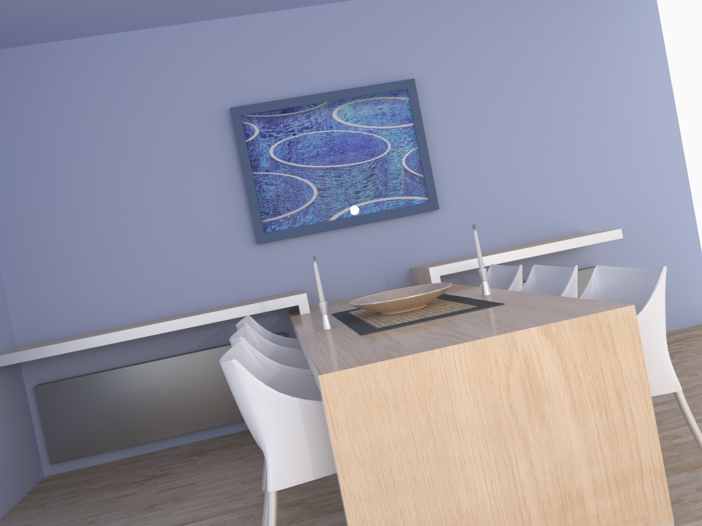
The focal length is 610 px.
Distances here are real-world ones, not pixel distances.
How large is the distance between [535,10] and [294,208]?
223 cm

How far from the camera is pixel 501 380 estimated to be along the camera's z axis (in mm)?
1825

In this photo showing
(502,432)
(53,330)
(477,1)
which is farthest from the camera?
(477,1)

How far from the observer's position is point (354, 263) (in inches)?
163

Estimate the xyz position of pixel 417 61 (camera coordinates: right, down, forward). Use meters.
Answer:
(0.46, -1.39, 4.19)

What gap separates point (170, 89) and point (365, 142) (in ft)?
4.33

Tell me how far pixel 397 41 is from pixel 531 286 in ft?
6.73

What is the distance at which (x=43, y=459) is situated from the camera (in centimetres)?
385

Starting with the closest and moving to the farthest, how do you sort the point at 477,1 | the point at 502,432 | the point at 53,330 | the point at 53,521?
the point at 502,432, the point at 53,521, the point at 53,330, the point at 477,1

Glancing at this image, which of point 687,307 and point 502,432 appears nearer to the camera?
point 502,432

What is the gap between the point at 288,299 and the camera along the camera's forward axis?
3608 millimetres

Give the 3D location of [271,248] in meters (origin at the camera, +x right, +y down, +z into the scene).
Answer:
(-0.53, -0.09, 4.05)

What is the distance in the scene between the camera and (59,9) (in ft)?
11.3

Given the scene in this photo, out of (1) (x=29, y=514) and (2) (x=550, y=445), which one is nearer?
(2) (x=550, y=445)

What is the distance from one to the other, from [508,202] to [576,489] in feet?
8.85

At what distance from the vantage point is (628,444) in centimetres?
188

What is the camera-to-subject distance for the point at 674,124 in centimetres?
446

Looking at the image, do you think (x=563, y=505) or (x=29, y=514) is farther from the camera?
(x=29, y=514)

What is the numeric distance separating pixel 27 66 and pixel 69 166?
26.6 inches

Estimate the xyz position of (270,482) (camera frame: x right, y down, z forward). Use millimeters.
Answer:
(-250, 681, 1883)

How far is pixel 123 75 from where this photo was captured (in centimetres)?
392

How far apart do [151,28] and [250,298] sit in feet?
6.13

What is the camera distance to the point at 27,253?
12.6ft
